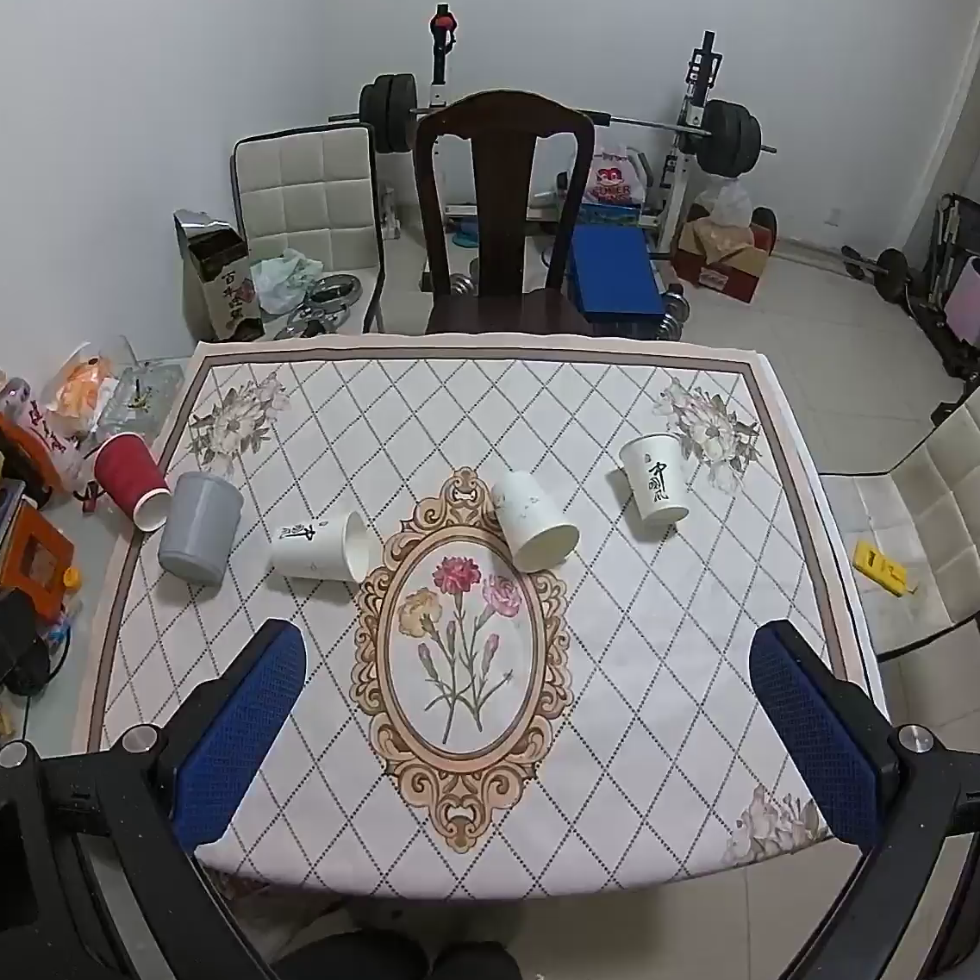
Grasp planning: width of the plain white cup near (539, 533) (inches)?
The real width of the plain white cup near (539, 533) is roughly 2.4 in.

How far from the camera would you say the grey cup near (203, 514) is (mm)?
The depth of the grey cup near (203, 514) is 483 mm.

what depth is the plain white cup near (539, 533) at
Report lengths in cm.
The plain white cup near (539, 533) lies at roughly 49.8 cm from the camera.

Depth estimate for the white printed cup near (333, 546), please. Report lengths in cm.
Looking through the camera, the white printed cup near (333, 546) is about 47.8 cm away.

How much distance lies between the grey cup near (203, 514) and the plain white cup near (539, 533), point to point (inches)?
The plain white cup near (539, 533) lies at a distance from the grey cup near (203, 514) of about 13.8 in.

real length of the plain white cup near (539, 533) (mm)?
The object referred to as the plain white cup near (539, 533) is roughly 103 mm long.

